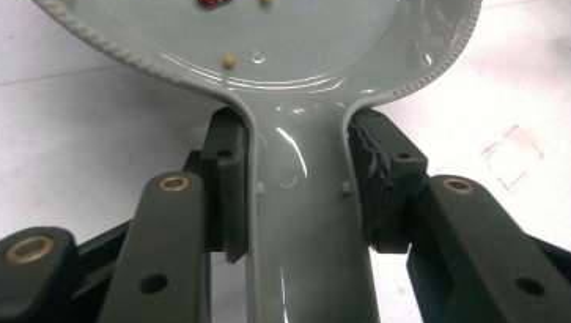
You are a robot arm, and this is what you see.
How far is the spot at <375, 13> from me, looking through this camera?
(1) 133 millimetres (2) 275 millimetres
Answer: 1
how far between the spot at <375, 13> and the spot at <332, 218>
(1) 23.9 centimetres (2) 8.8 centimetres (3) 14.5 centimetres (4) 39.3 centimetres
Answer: 2
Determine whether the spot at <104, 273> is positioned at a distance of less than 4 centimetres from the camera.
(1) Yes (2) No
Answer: 2
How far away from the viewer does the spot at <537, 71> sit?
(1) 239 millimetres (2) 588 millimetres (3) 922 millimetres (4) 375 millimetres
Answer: 1
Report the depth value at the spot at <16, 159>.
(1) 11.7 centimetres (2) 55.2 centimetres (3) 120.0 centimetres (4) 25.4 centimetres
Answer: 1
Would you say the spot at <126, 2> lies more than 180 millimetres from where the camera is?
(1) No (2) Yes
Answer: 1
